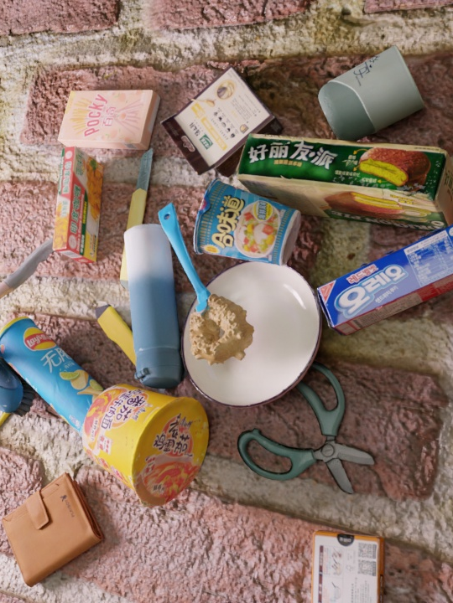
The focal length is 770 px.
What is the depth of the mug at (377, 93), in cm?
94.8
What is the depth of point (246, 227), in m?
0.889
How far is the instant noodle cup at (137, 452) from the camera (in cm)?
96.6
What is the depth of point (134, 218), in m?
1.096
